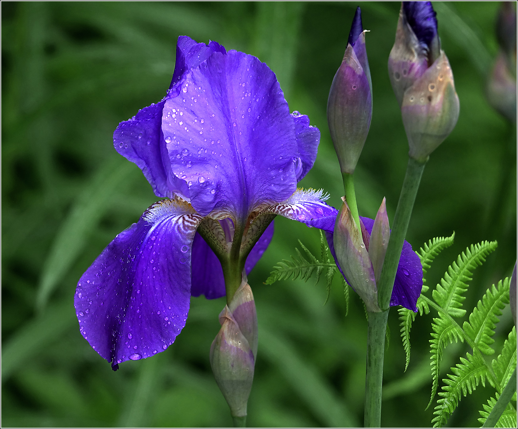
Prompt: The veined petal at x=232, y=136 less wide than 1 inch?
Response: Nope

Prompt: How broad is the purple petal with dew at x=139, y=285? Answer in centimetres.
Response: 4.6 centimetres

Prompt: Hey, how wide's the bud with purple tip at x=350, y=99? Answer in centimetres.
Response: 1.7 centimetres

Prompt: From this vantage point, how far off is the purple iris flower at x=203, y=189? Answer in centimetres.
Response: 36.0 centimetres

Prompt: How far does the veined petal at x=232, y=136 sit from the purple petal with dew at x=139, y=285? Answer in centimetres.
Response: 7.7 centimetres

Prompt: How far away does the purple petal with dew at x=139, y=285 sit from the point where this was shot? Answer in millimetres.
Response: 352 millimetres

